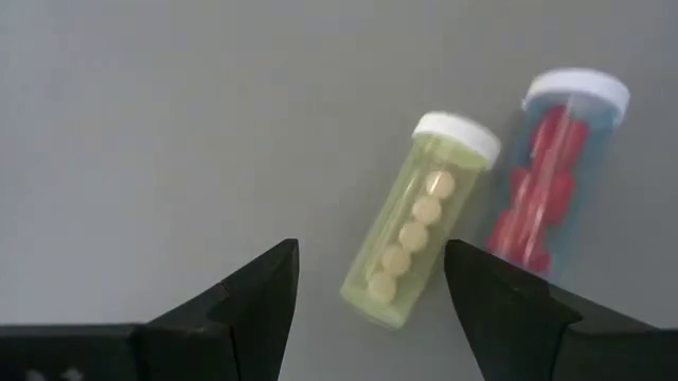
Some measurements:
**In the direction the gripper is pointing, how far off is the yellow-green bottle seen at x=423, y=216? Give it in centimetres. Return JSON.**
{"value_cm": 0.6}

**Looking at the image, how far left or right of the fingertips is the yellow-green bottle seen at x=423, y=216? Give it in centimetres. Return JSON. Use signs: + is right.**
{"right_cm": 1.6}

